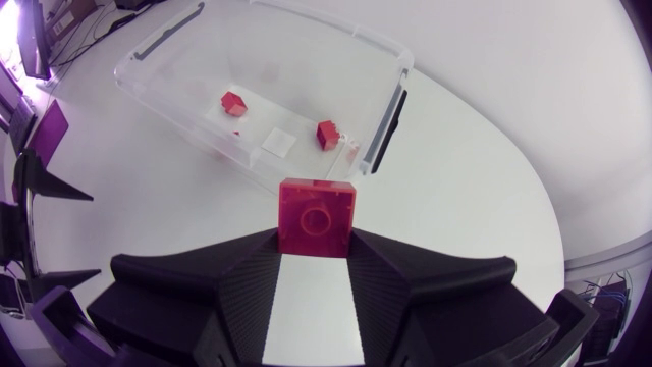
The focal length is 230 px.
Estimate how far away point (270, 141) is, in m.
0.34
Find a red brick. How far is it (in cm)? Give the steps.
Pixel: (317, 216)
Opposite edges: (278, 215), (351, 220)
Size in pixels = √((351 - 278)² + (220 - 215)²) = 73 px
Actual size ≈ 3.0 cm
Depth = focal length × actual size / size in pixels = 230 × 3.0 / 73 = 9.5 cm
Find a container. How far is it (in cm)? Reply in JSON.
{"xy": [392, 97], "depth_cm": 19.7}
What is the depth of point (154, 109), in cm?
16.1
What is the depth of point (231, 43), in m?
0.30
